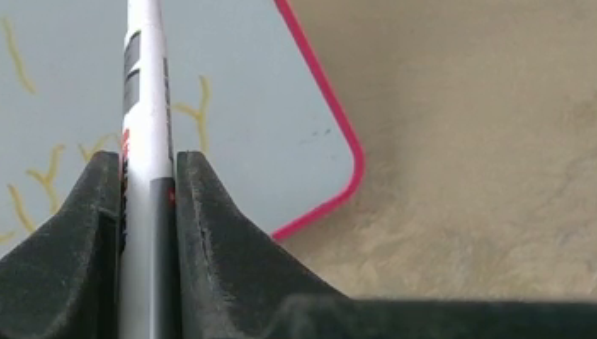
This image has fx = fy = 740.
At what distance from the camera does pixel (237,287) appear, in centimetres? Around 8.3 centimetres.
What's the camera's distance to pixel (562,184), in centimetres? Around 44.2 centimetres.
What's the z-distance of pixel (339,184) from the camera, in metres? Around 0.428 metres.
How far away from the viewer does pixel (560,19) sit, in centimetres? Around 49.3 centimetres.
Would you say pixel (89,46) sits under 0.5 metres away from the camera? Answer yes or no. Yes.
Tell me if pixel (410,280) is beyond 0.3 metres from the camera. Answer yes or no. Yes.
